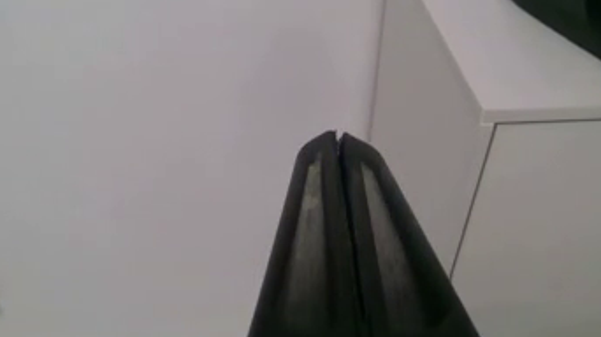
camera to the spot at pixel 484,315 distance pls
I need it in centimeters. Roughly 50.7 cm from the viewpoint.
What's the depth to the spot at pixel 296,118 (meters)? Approximately 0.710 m.
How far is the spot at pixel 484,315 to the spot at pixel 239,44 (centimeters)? The distance is about 38.1 cm.
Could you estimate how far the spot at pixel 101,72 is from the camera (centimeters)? 64.3 cm or so.
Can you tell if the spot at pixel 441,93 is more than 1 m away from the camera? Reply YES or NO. NO.
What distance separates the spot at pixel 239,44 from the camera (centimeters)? The camera is 64.4 cm from the spot at pixel 239,44.
